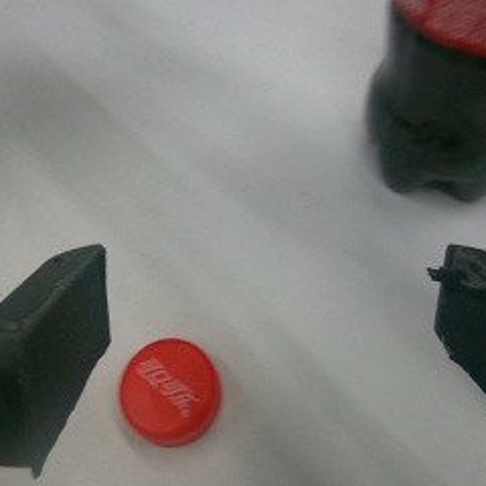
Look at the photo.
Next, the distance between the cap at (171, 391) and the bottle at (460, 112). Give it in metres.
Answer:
It comes to 0.118 m.
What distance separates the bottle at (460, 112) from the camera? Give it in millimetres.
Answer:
The camera is 130 mm from the bottle at (460, 112).
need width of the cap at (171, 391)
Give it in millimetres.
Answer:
Looks like 30 mm.
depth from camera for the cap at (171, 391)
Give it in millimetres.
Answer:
Around 127 mm.
